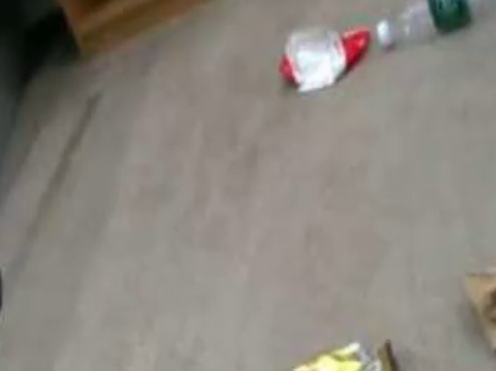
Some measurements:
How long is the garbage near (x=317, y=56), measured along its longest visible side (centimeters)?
13.3 centimeters.
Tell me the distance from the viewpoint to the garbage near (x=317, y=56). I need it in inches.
47.0 inches.
